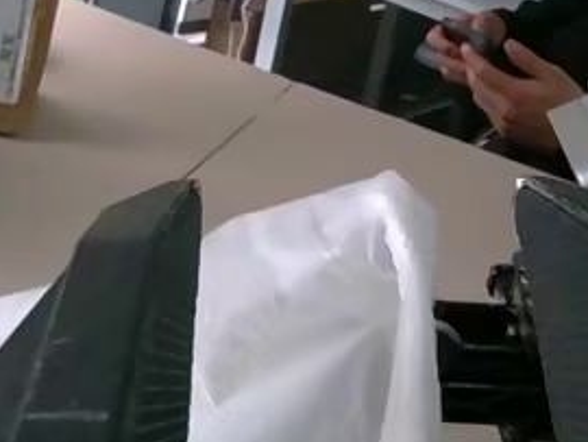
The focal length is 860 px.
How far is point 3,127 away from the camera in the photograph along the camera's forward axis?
17.10 inches

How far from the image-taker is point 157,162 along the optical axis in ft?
1.508

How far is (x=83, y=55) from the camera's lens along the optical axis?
1.870 feet

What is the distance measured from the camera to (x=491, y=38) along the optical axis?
803mm

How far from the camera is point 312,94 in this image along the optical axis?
0.645m

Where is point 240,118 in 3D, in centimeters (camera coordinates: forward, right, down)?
(55.3, -3.5, -6.6)

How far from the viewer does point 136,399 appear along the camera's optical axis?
0.210 feet

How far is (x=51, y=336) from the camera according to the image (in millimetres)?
68

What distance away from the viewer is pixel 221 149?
19.72 inches

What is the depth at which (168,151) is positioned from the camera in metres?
0.477
